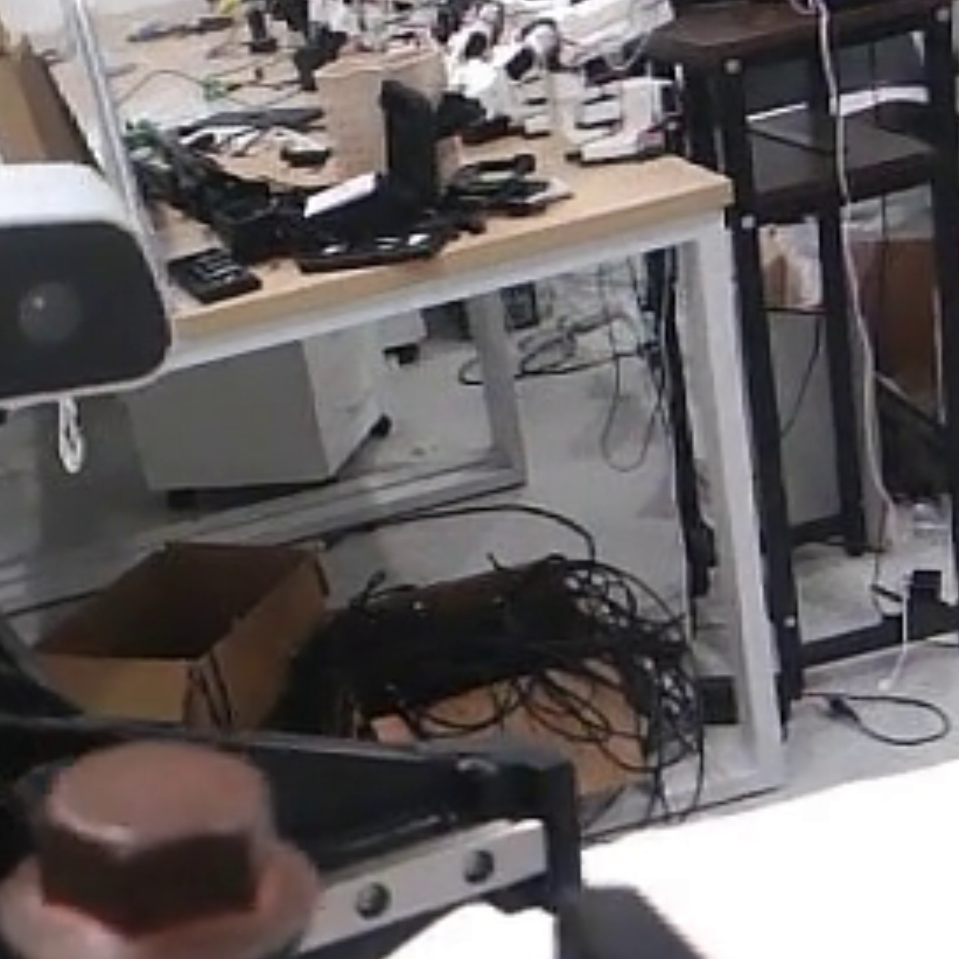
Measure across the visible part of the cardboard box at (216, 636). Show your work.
True size: about 33.3 cm
Edge pixels: (51, 631), (306, 640)
Size in pixels = sqrt((306 - 51)^2 + (640 - 631)^2) = 255 px
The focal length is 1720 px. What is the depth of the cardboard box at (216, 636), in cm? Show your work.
Distance from the camera = focal length * true size / size in pixels = 1720 * 33.3 / 255 = 224.6 cm
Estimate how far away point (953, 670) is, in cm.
218.6
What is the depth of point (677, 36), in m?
1.951
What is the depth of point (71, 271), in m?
0.204
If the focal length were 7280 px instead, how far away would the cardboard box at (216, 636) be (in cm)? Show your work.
Distance from the camera = focal length * true size / size in pixels = 7280 * 33.3 / 255 = 950.7 cm
